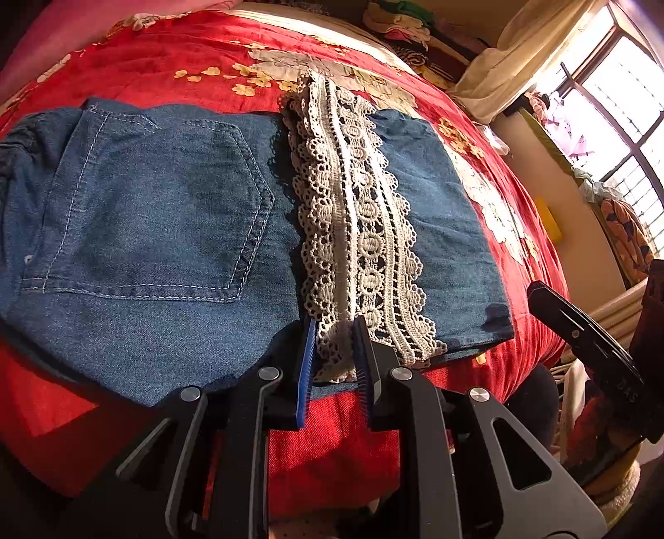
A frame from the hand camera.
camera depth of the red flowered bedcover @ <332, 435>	10 cm
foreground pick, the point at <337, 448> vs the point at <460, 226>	the point at <337, 448>
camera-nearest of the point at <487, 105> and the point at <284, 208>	the point at <284, 208>
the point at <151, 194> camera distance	9 cm
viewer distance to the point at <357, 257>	12 cm
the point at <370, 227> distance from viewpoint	13 cm
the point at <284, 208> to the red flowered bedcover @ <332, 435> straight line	11 cm
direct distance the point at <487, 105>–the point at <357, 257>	181 cm
